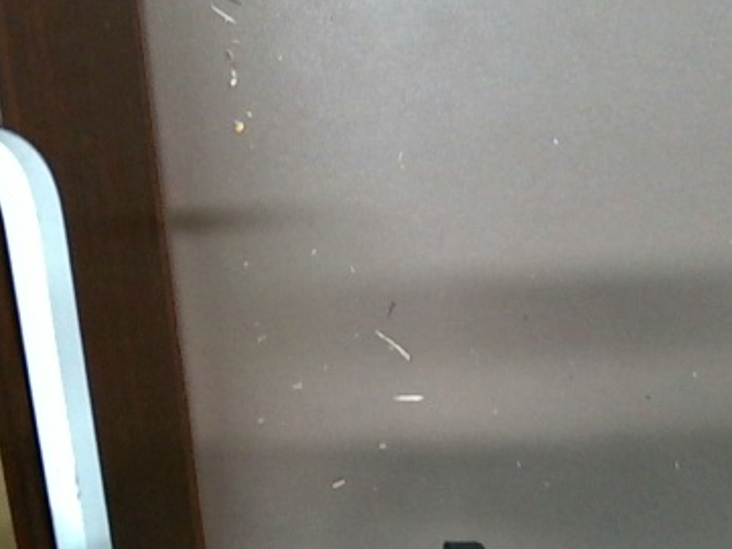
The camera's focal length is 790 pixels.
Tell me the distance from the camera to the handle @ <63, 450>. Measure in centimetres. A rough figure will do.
Somewhere near 16 cm.
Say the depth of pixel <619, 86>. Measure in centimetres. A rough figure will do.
Its depth is about 28 cm.
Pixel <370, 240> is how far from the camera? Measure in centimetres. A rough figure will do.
Somewhere near 30 cm.
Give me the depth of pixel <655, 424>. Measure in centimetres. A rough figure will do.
I'd say 31 cm.
